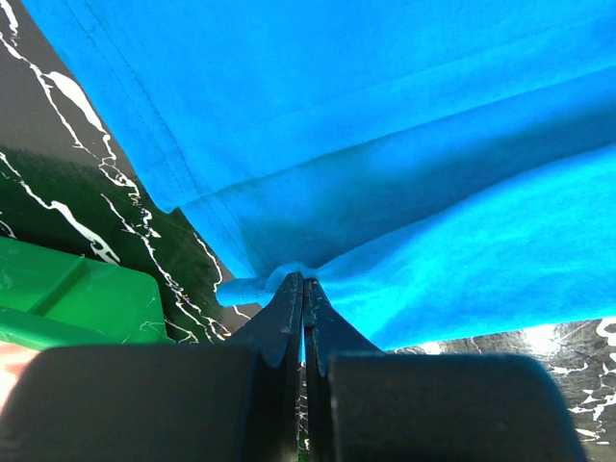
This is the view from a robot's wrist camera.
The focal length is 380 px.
what is distance of the spot at pixel [553, 362] to the camera
0.196 meters
what is distance of the spot at pixel [351, 133] to the camera
0.135 meters
what is distance of the spot at pixel [544, 128] to the camera
0.122 meters
what is distance of the spot at pixel [99, 76] to the camera
0.138 meters
